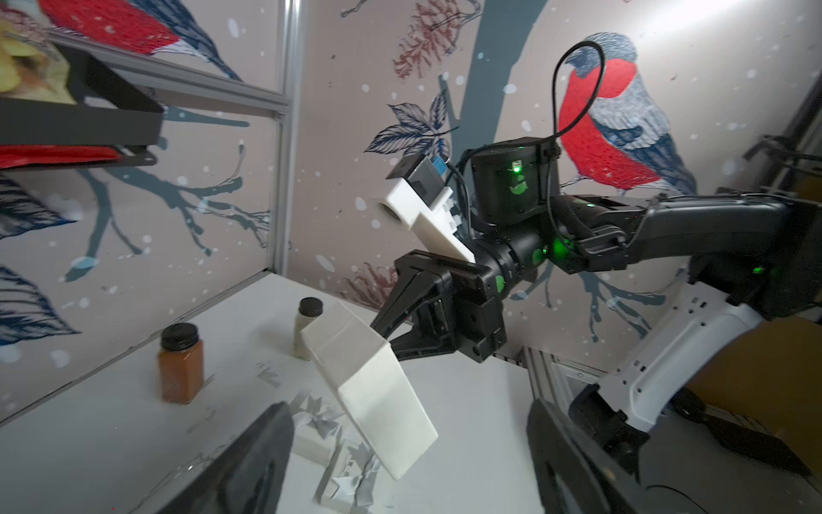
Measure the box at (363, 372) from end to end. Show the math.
True span ≈ 9.7 cm
Opposite edges: (321, 314), (422, 454)
Span in pixels = √((422 - 321)² + (454 - 314)²) = 173 px
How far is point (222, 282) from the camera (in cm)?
69.1
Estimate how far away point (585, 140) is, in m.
0.589
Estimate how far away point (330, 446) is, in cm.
39.0
